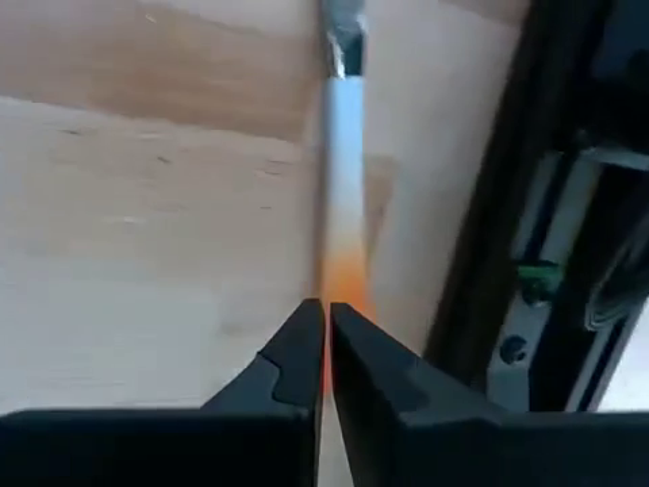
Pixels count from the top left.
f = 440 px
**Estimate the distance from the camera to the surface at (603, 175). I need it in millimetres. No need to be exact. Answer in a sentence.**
The surface at (603, 175) appears at a camera distance of 142mm.

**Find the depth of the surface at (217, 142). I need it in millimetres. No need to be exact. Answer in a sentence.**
The surface at (217, 142) sits 111mm from the camera.

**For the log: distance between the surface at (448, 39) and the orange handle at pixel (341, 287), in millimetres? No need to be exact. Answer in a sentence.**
A straight line from the surface at (448, 39) to the orange handle at pixel (341, 287) would be 78mm long.

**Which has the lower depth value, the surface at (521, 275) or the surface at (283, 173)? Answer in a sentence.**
Checking the surface at (521, 275) against the surface at (283, 173), the one with less depth is the surface at (283, 173).

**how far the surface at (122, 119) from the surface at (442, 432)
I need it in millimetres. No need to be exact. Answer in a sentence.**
distance from the surface at (122, 119) to the surface at (442, 432) is roughly 94mm

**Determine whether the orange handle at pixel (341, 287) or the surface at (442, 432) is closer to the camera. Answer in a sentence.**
Between the orange handle at pixel (341, 287) and the surface at (442, 432), the one that comes first in depth is the surface at (442, 432).

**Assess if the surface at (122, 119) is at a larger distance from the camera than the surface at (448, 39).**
no

